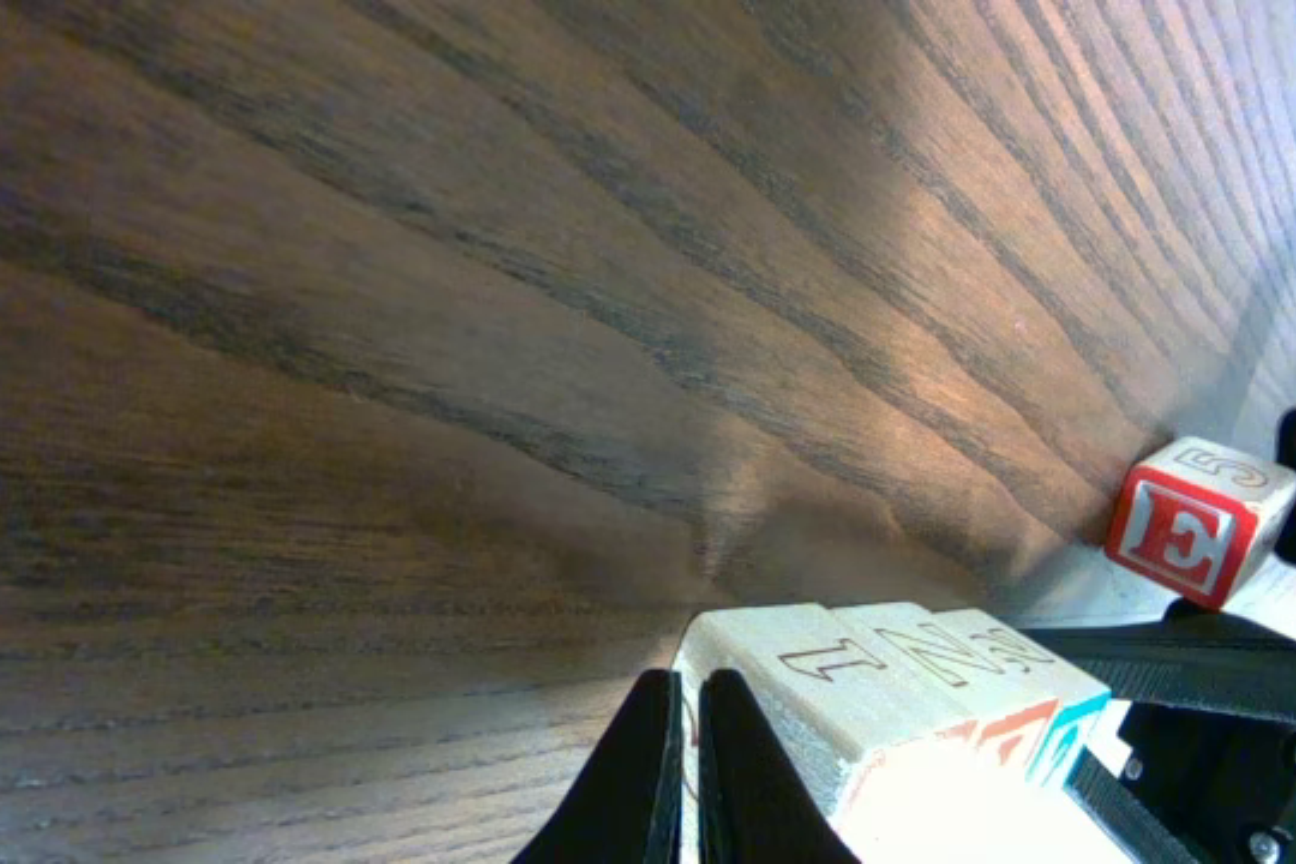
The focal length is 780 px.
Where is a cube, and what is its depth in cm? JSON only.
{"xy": [1203, 505], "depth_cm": 19.3}
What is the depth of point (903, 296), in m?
0.11
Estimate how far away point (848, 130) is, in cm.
9.3
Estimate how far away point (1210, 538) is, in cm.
19.3
